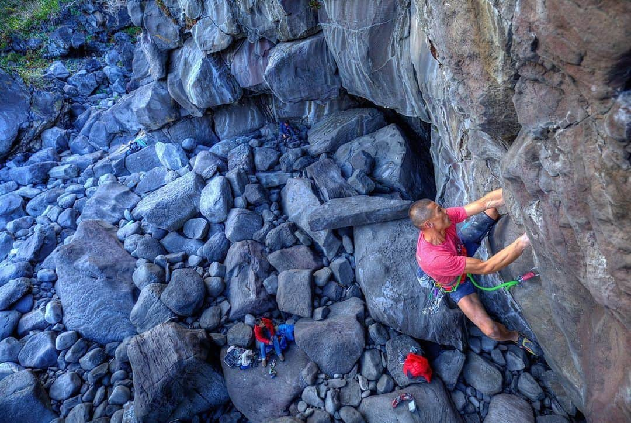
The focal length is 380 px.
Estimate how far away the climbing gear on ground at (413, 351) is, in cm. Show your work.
Endpoints: (398, 360), (422, 350)
True size ≈ 39.4 cm
Size in the image = √((422 - 398)² + (360 - 350)²) = 26 px
Distance from the camera = focal length · true size / size in the image = 380 · 39.4 / 26 = 575.8 cm
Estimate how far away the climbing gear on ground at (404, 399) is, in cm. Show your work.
Endpoints: (391, 404), (416, 404)
True size ≈ 35.6 cm
Size in the image = 416 - 391 = 25 px
Distance from the camera = focal length · true size / size in the image = 380 · 35.6 / 25 = 541.1 cm
